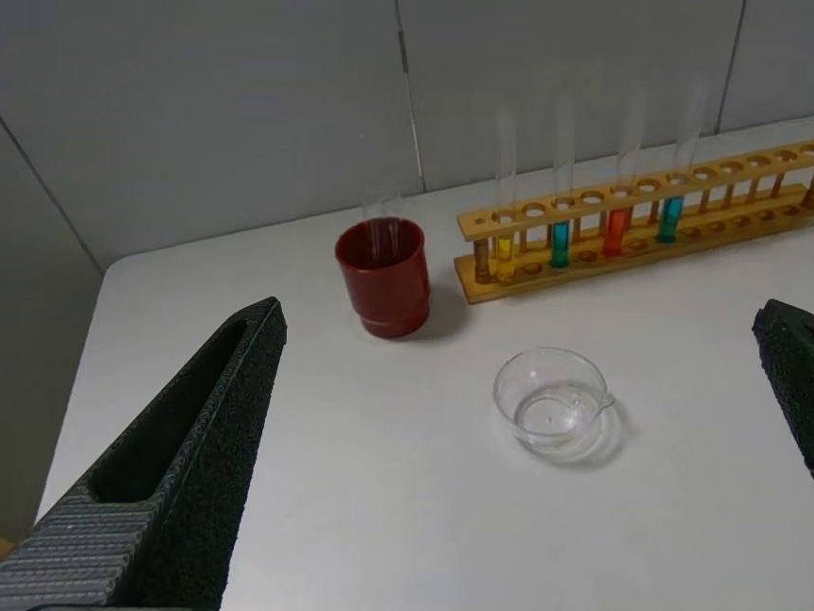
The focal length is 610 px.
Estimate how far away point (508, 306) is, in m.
0.590
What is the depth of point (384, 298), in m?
0.548
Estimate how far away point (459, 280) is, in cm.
62.1
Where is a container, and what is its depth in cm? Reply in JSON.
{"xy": [556, 404], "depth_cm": 50.9}
